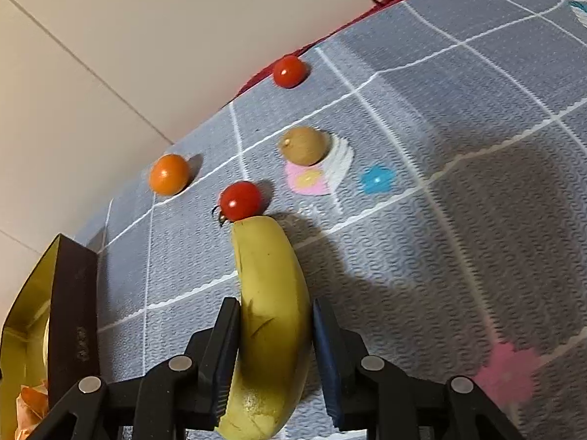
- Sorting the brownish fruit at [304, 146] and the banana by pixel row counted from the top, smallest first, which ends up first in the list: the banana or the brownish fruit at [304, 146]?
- The brownish fruit.
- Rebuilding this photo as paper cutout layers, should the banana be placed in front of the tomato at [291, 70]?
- Yes.
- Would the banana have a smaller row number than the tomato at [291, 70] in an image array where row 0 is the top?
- No.
